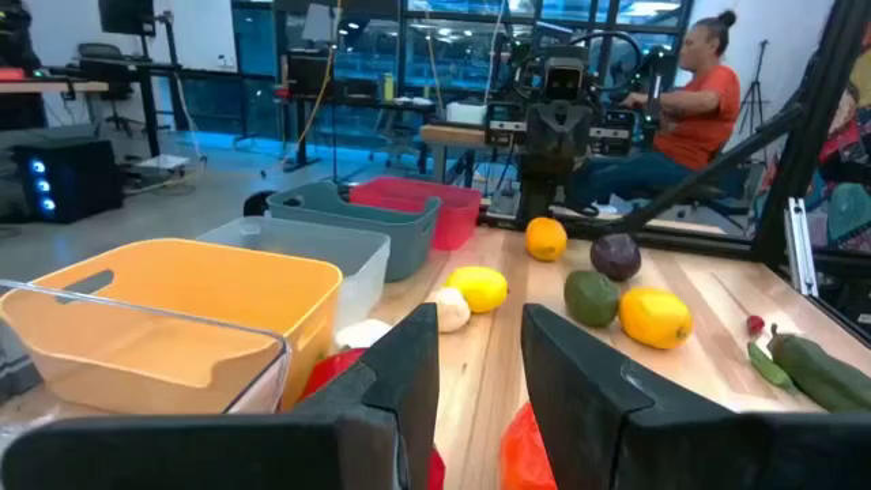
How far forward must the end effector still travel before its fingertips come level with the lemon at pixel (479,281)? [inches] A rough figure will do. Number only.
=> 13
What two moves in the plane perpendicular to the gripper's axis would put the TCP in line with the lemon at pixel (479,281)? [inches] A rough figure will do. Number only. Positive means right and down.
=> 1, 5
